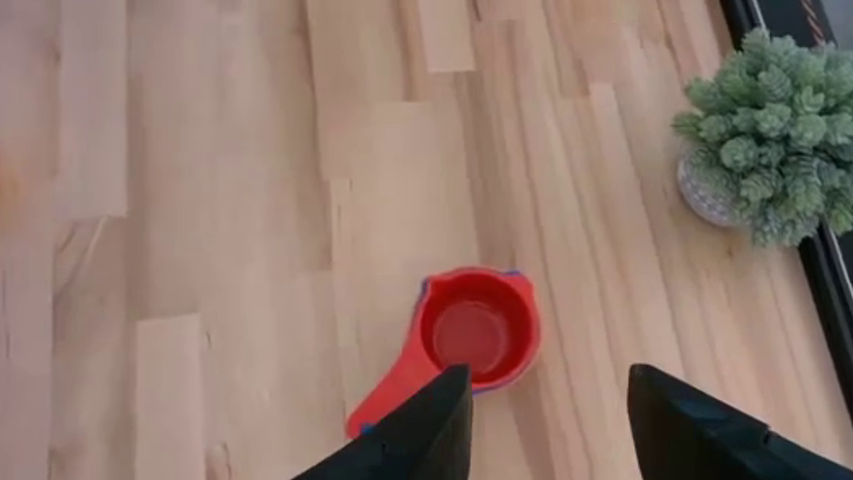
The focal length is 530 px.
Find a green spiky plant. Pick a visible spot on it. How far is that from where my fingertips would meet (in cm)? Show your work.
Where the fingertips would meet: pixel (557, 382), depth ≈ 10.9 cm
Green spiky plant: pixel (798, 129), depth ≈ 32.1 cm
Forward = object depth - fingertip depth = 32.1 - 10.9 = 21.2 cm
Right of the fingertips ≈ 17.0 cm
Down from the fingertips ≈ -11.9 cm
Straight-line distance = √(forward² + right² + down²) = √(21.2² + 17.0² + (-11.9)²) = 29.7 cm
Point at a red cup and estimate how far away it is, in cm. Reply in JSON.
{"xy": [476, 336], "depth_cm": 38.3}
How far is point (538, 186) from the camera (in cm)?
43.6
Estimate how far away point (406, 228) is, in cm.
40.9
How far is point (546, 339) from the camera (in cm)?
40.3
